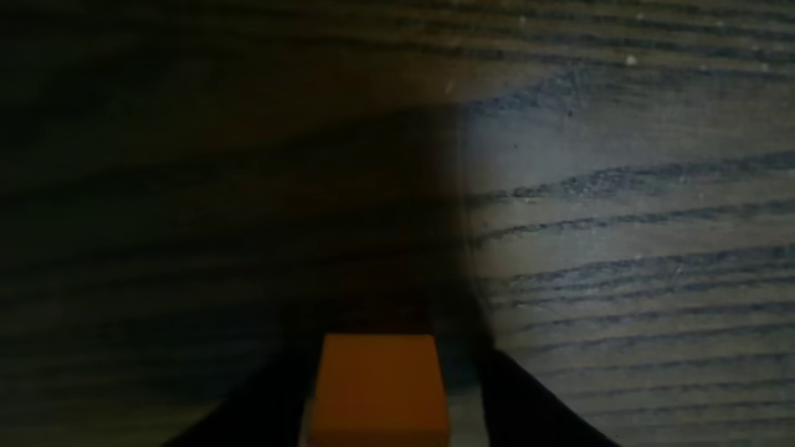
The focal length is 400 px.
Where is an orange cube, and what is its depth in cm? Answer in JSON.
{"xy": [379, 395], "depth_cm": 7.8}
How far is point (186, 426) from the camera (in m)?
0.103
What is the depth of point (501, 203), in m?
0.082
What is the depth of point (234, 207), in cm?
8.1
